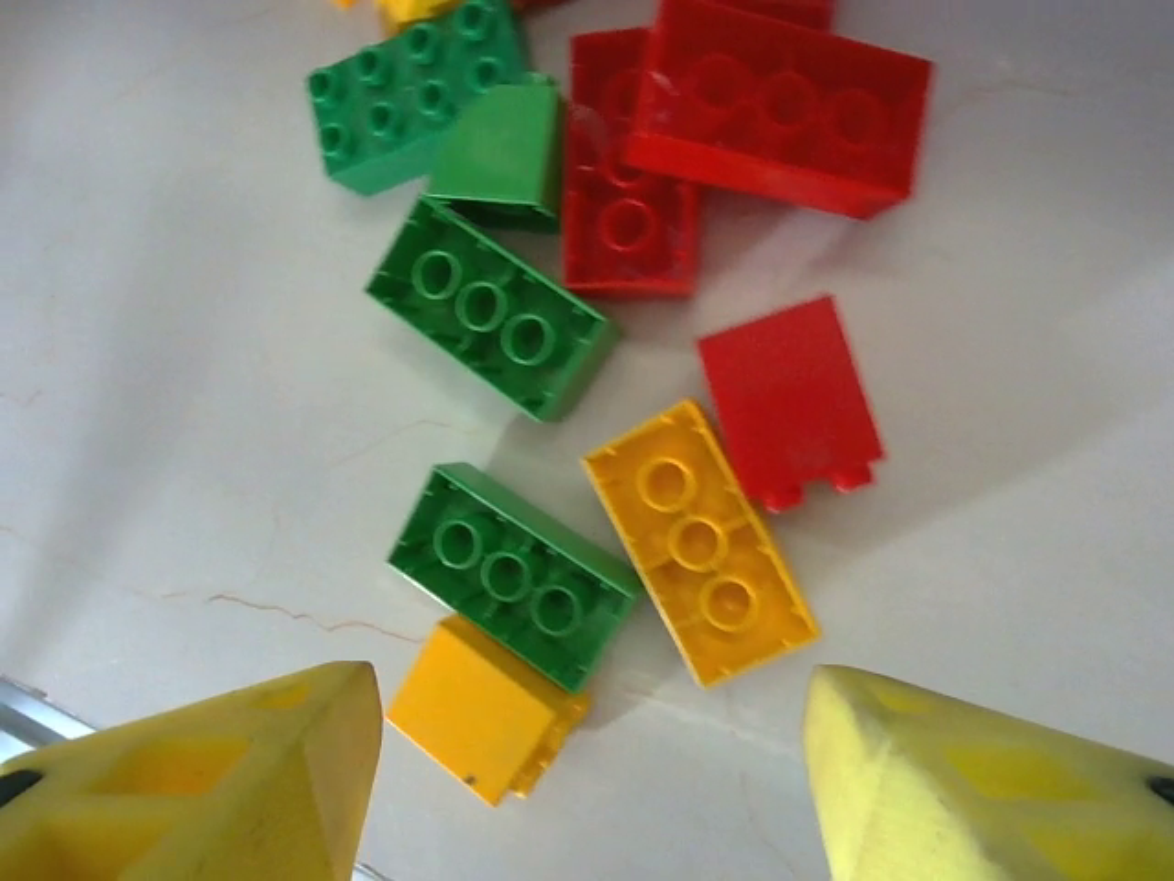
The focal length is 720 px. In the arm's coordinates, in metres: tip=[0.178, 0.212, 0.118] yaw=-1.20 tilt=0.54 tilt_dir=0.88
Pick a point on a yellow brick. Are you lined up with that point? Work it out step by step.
Yellow brick: at (697, 540)
Spot straight below the gripper: (689, 579)
Gap right in the image ≈ 0.001 m
Gap up in the image ≈ 0.009 m
Image right, in the arm's axes = (cos(yaw), sin(yaw)) = (cos(-1.20), sin(-1.20)) = (0.362, -0.932)
Image up, in the arm's axes = (-sin(yaw), cos(yaw)) = (0.932, 0.362)
Move = gap right × image right + gap up × image up = 0.001 × (0.362, -0.932) + 0.009 × (0.932, 0.362) = (0.009, 0.002) m
Target = tip + move = (0.178, 0.212) + (0.009, 0.002) = (0.187, 0.214) m
Length of the move = √(0.009² + 0.002²) = 0.009 m
Lined up (within 0.02 m)? 0.009 < 0.02, so yes
